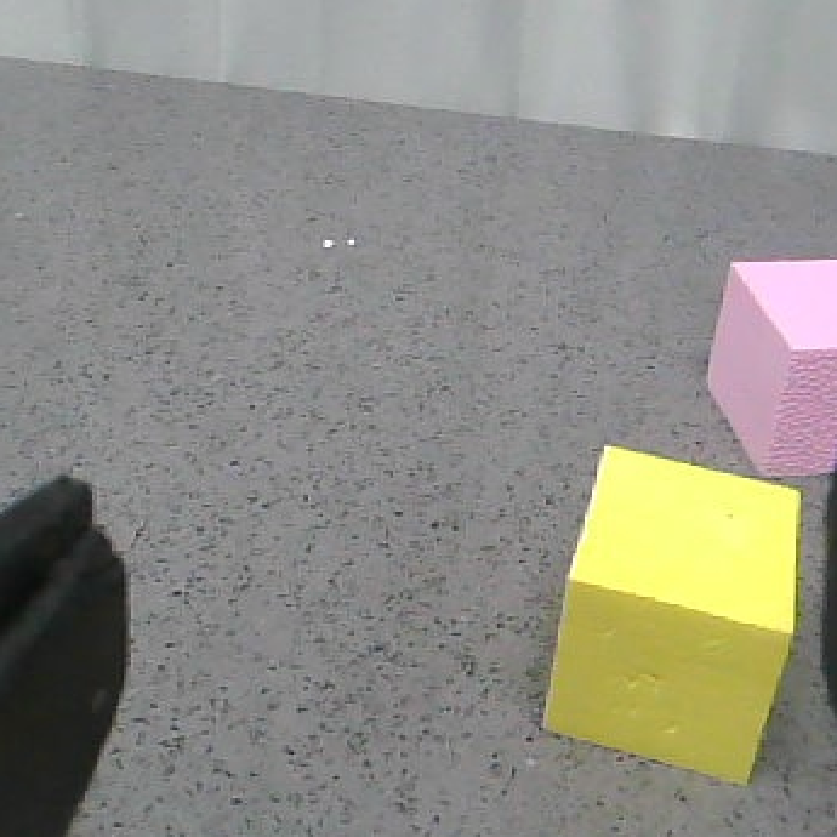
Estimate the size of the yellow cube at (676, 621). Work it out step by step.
Physical span ~ 8.3 cm
Opposite edges: (640, 753), (717, 473)
Span in pixels = sqrt((717 - 640)**2 + (753 - 473)**2) = 290 px
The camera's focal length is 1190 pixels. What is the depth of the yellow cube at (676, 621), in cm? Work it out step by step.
Depth = focal length * physical span / span in pixels = 1190 * 8.3 / 290 = 34.1 cm
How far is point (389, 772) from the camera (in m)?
0.332
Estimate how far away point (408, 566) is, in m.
0.400
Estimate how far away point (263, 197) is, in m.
0.614
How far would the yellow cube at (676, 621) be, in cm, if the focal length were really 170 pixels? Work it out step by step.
Depth = focal length * physical span / span in pixels = 170 * 8.3 / 290 = 4.9 cm
